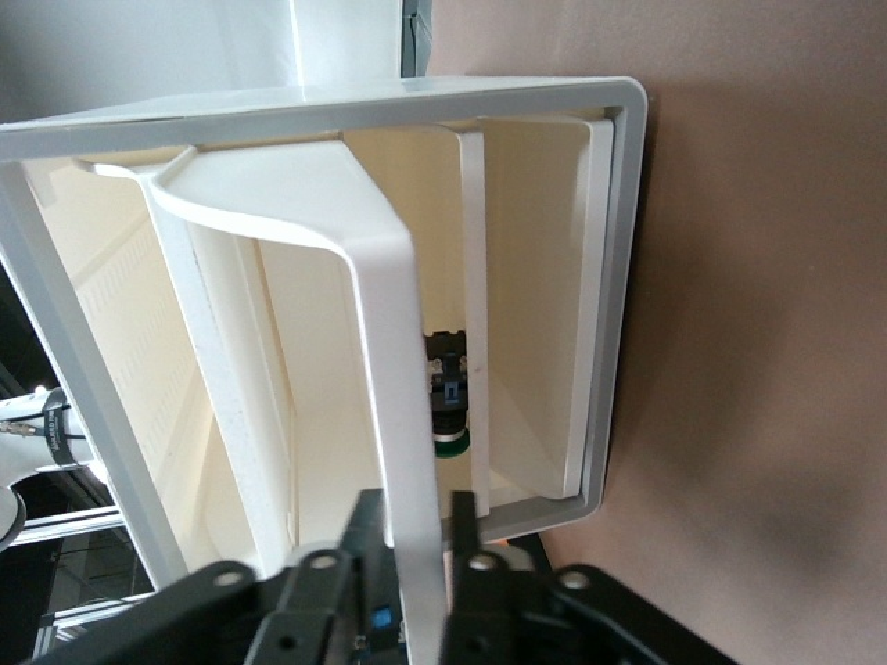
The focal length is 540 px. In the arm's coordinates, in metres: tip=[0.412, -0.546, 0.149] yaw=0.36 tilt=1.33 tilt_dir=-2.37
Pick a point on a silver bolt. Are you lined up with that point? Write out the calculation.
Silver bolt: pixel (574, 581)
Where the gripper would land if lowered straight down: (819, 447)
Offset right in the picture ≈ 0.050 m (measured parallel to the ground, though from here the point appears left of the landing spot)
Offset up in the picture ≈ 0.036 m (measured parallel to the ground, though from here the point appears below the landing spot)
Picture right, in the arm's axes = (cos(yaw), sin(yaw)) = (cos(0.36), sin(0.36)) = (0.936, 0.352)
Picture up, in the arm's axes = (-sin(yaw), cos(yaw)) = (-0.352, 0.936)
Move = offset right × picture right + offset up × picture up = 0.050 × (0.936, 0.352) + 0.036 × (-0.352, 0.936) = (0.034, 0.051) m
Goal = tip + move = (0.412, -0.546) + (0.034, 0.051) = (0.446, -0.495) m
Distance to move = √(0.034² + 0.051²) = 0.061 m
Lined up (within 0.02 m)? 0.061 ≥ 0.02, so no
